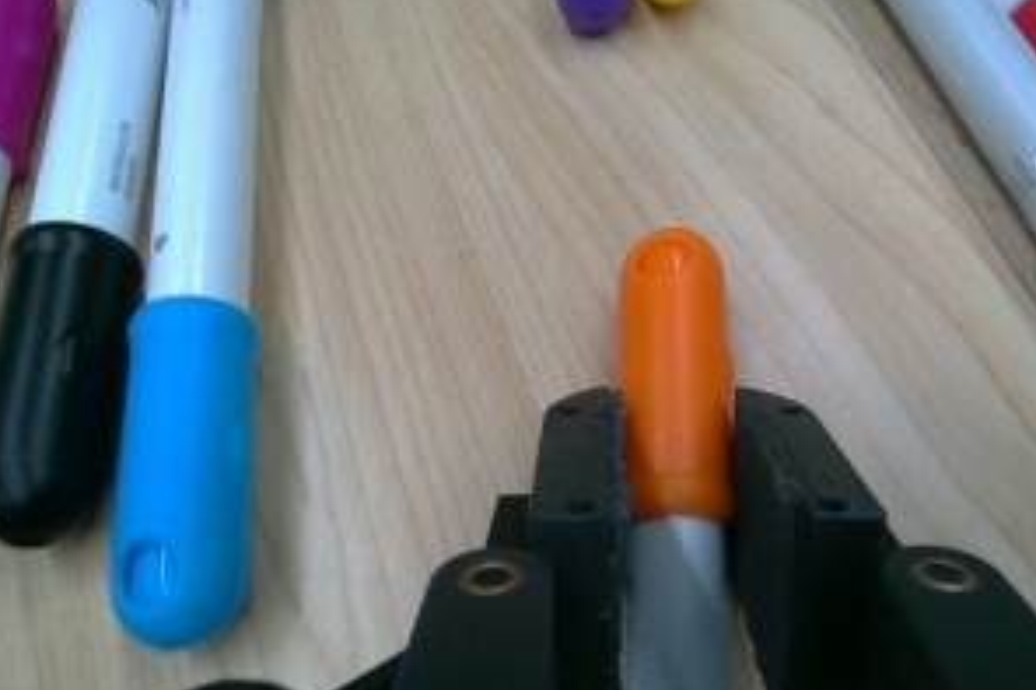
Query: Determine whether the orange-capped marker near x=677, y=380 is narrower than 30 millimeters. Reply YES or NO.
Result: YES
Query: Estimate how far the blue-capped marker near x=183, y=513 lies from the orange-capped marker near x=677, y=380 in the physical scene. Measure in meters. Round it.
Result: Roughly 0.07 meters
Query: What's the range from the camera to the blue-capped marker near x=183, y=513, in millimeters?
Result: Roughly 98 millimeters
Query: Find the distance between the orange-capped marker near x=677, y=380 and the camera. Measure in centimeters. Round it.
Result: Roughly 10 centimeters
